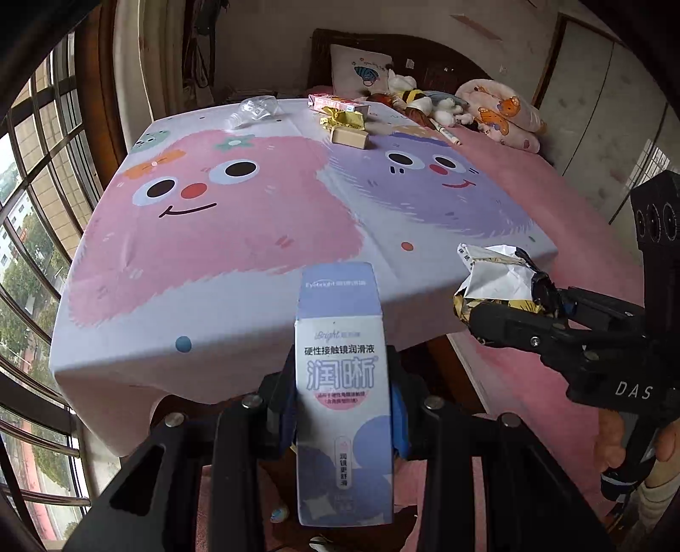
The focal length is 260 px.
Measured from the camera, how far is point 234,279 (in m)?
0.197

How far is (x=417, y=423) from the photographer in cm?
7.2

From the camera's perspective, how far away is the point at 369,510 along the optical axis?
0.220 feet

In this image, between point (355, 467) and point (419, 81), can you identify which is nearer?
point (355, 467)

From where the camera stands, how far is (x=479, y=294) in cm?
13.0

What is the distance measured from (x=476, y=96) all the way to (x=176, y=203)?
1945 mm

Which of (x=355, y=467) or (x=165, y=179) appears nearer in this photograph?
(x=355, y=467)

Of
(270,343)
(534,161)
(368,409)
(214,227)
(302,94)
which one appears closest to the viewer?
(368,409)

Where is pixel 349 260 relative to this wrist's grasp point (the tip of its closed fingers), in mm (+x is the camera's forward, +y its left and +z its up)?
(94, -10, 58)

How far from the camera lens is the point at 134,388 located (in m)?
0.163

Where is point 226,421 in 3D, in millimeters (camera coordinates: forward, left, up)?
(65, 33, -40)

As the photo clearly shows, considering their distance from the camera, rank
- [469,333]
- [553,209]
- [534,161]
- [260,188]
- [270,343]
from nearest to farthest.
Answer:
[270,343]
[260,188]
[469,333]
[553,209]
[534,161]

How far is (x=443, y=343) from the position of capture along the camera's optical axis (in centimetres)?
67.3

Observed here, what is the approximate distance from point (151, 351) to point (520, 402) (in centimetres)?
60.3

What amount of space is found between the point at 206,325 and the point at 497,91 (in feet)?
6.415

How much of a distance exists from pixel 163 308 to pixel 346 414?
0.167 meters

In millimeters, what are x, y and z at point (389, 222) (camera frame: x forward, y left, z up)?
(266, -54, 69)

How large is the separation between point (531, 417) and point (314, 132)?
2.264 feet

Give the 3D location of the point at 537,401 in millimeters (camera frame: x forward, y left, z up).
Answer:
(369, -394, -226)

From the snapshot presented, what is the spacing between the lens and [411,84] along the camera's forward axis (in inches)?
41.22

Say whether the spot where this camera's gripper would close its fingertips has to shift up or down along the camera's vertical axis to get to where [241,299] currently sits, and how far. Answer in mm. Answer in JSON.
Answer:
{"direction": "up", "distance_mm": 26}

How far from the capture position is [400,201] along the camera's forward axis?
296 millimetres

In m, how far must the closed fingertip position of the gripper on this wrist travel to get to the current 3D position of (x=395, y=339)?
0.161

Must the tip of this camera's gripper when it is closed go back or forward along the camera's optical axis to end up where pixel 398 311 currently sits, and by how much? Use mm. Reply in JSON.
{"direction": "forward", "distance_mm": 91}

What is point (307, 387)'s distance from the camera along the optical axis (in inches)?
3.47

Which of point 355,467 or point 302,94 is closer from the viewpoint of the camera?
point 355,467

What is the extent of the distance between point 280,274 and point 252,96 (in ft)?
4.121
